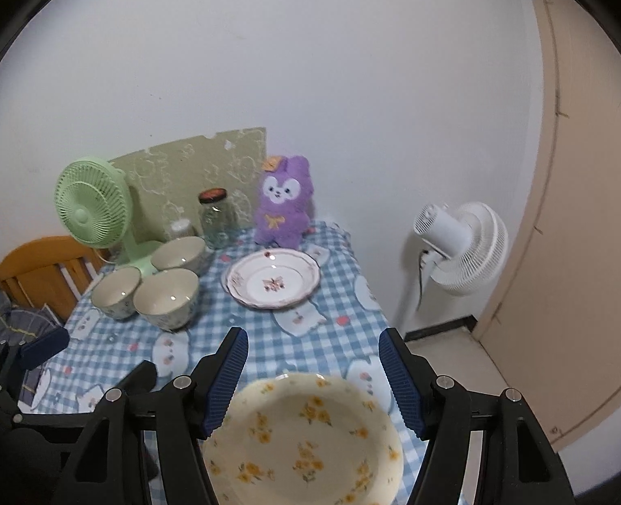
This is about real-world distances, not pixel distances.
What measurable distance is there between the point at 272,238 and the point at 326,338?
30.0 cm

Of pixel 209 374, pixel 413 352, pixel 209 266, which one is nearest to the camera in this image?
pixel 209 374

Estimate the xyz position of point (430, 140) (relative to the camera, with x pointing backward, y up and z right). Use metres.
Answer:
(-0.644, 0.344, 0.360)

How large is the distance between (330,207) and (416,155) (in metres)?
0.313

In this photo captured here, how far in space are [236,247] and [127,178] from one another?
1.280ft

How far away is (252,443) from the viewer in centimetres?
21.5

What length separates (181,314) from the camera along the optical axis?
34.7 cm

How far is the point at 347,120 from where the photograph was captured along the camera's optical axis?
0.587 metres

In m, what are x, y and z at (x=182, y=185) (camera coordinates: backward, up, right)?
(-0.596, 0.185, -0.343)

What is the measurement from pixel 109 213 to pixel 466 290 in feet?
2.853

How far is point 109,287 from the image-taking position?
40.3cm

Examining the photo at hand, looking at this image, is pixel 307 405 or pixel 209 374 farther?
pixel 307 405

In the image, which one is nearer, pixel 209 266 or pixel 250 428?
pixel 250 428

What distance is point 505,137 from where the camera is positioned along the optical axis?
65.2cm

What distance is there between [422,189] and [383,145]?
20.3cm

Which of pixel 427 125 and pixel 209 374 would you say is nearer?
pixel 209 374

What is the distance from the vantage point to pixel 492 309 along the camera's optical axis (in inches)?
40.35

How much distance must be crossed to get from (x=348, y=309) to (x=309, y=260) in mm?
131

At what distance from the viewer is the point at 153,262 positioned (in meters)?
0.448

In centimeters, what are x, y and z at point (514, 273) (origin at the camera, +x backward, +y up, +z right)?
(-87.9, -8.1, 95.1)

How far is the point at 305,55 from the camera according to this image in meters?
0.476

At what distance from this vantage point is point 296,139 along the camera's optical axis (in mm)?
597

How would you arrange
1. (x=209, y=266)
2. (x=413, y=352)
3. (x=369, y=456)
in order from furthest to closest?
(x=413, y=352) > (x=209, y=266) > (x=369, y=456)
